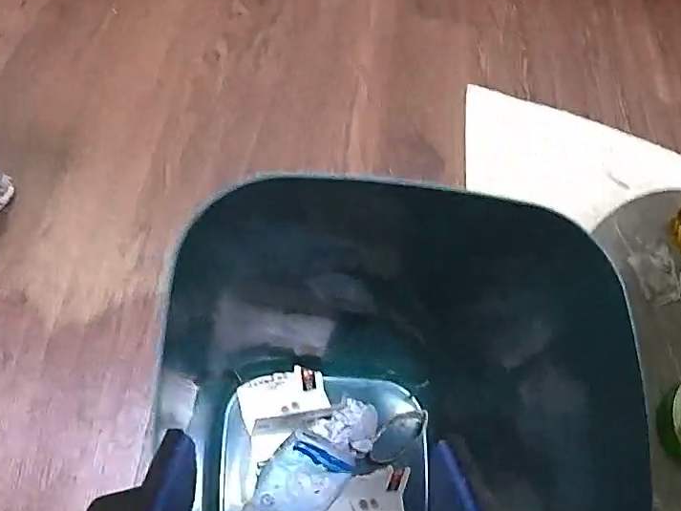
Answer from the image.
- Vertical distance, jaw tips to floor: 37.6 cm
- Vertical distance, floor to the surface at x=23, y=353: 0.0 cm
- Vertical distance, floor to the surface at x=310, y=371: 1.9 cm
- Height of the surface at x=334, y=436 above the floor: 6.4 cm
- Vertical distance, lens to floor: 50.9 cm
